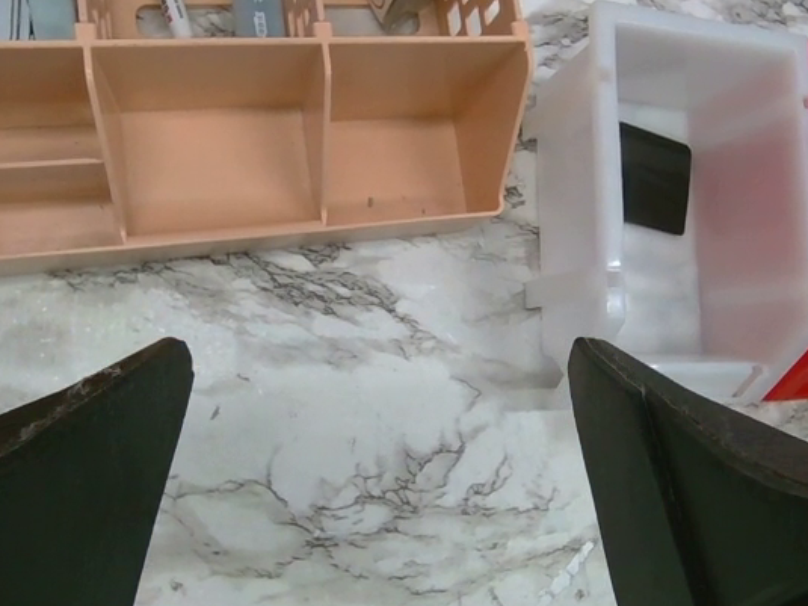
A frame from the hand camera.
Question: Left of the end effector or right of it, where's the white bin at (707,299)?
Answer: Right.

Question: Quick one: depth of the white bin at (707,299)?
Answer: About 36.7 cm.

